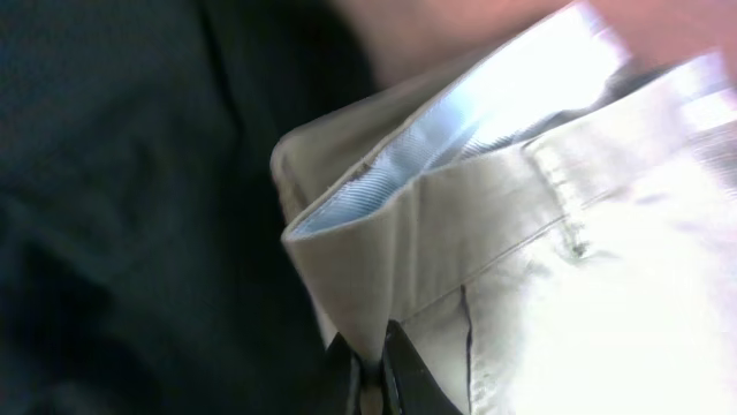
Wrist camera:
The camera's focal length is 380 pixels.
If I'm looking through this camera, how far away is pixel (99, 304)? Give it in inches. Reply in plain English. -> Pixel (99, 304) sits about 5.7 in away.
How far away from the viewer does pixel (69, 287) sit? Give it in inches. Reply in plain English. -> Somewhere near 5.6 in.
Depth reading at pixel (38, 234)? Give it in inches. Reply in plain English. -> I'd estimate 5.6 in.
